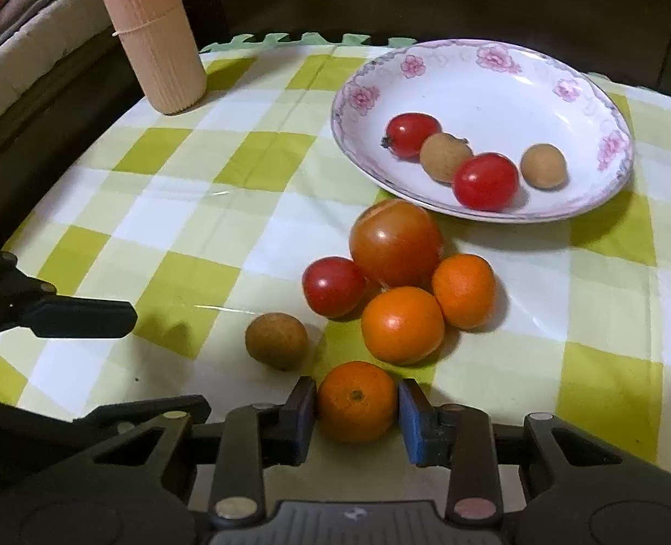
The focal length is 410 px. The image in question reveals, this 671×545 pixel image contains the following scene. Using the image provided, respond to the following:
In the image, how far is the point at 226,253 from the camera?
0.23 m

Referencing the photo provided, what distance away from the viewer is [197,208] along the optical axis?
0.834ft

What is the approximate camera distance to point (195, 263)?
0.23 meters

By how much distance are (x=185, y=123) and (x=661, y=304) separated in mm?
366

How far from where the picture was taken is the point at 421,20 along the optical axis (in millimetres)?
317

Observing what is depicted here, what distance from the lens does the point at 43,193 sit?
12.35 inches

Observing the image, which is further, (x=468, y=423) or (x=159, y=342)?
(x=159, y=342)

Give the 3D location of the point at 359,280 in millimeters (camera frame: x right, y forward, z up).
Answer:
(11, 185, -4)

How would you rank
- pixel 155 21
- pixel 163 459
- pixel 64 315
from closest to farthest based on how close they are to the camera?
pixel 163 459 < pixel 64 315 < pixel 155 21

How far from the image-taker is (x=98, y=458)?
6.5cm

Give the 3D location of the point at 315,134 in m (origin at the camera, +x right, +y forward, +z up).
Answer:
(-0.015, 0.275, 0.097)

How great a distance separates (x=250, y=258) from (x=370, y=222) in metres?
0.08

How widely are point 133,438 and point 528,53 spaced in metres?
0.32

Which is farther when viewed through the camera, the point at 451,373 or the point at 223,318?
the point at 223,318

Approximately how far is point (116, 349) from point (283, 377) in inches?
4.04

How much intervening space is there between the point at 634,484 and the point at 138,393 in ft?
0.69

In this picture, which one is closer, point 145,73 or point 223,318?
point 223,318

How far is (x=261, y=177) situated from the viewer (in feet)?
0.85

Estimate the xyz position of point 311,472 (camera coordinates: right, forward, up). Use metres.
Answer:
(-0.011, 0.156, -0.084)

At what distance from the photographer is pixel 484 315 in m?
0.16

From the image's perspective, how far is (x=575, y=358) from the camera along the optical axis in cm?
16.0

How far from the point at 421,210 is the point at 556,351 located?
0.296 ft

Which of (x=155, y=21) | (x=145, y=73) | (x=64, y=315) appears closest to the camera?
(x=64, y=315)
